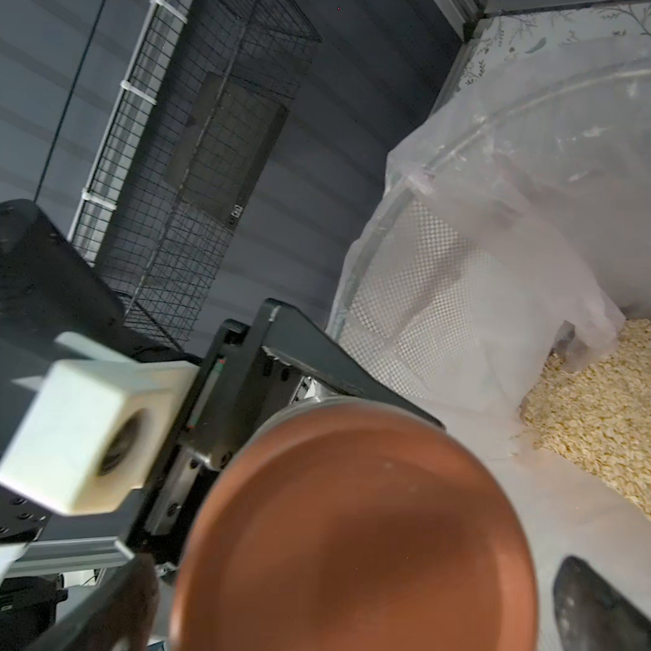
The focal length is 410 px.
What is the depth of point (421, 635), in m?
0.084
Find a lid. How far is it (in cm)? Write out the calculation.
Position in the image: (359, 589)
Endpoints: (182, 560), (530, 560)
Span in pixels = 530 - 182 = 348 px
Real span ≈ 6.9 cm
Distance = focal length × real span / span in pixels = 410 × 6.9 / 348 = 8.1 cm
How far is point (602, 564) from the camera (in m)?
0.260
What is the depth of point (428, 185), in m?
0.238
